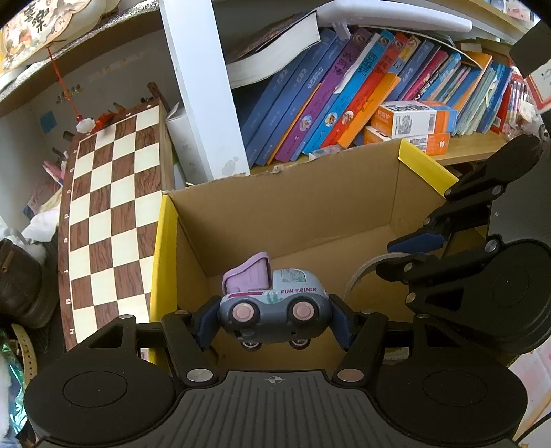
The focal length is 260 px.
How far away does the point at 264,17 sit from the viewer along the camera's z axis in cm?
35.0

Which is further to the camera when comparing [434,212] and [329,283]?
[329,283]

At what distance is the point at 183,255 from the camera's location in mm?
204

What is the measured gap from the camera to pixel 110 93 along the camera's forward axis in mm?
375

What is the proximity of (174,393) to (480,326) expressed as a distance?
103 mm

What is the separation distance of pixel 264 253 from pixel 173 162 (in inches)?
8.58

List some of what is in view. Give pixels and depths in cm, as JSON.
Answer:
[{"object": "toy truck", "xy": [271, 303], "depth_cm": 12.0}]

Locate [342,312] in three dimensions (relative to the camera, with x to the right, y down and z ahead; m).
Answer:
(0.030, 0.034, 0.111)

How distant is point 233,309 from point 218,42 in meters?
0.210

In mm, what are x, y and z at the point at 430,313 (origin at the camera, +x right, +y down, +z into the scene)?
(72, 35, 100)

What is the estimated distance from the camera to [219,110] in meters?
0.213

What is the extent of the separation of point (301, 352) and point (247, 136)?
272mm

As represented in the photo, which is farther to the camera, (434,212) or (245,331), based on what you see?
(434,212)

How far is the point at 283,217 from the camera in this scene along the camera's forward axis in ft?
0.825

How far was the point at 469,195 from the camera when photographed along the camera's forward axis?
12.8 cm

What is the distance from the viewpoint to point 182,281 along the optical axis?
0.180 metres

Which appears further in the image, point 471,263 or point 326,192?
point 326,192

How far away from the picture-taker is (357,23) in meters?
0.241
